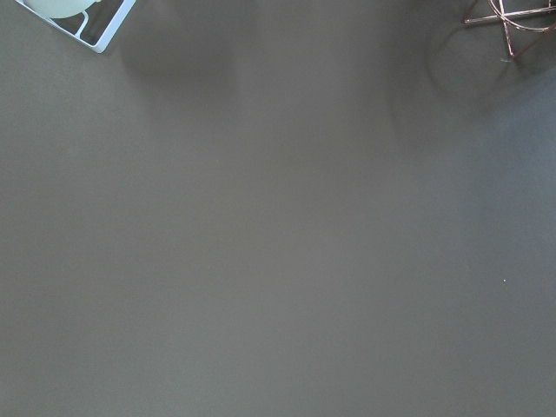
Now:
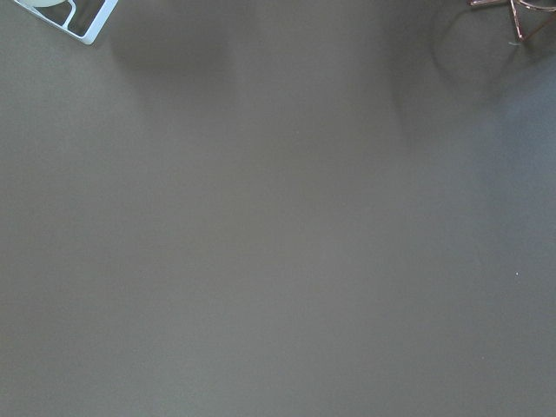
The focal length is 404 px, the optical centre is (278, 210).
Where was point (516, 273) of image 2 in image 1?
[504, 279]
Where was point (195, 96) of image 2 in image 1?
[200, 104]
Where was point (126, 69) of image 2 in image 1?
[135, 76]
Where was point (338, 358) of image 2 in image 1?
[331, 357]
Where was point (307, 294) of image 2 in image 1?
[304, 295]
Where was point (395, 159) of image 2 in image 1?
[390, 168]
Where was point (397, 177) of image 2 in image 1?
[391, 185]
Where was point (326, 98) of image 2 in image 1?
[325, 108]
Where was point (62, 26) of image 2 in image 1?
[74, 35]
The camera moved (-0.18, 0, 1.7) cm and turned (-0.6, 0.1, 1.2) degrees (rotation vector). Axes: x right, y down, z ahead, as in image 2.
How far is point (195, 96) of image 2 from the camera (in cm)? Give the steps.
Match in image 1: (200, 104)
Lens distortion: small
With the camera's turn undone = (200, 104) rotated by (0.6, -0.1, -1.2) degrees = (197, 101)
Shift in y = 101 - 96 = 5 px, too small to triangulate
Depth ≈ 39.0 cm
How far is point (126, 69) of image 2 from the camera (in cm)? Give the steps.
Match in image 1: (135, 76)
Lens distortion: small
With the camera's turn undone = (135, 76) rotated by (0.6, -0.1, -1.2) degrees = (131, 74)
Shift in x = 131 - 126 = 5 px, too small to triangulate
Depth ≈ 39.6 cm
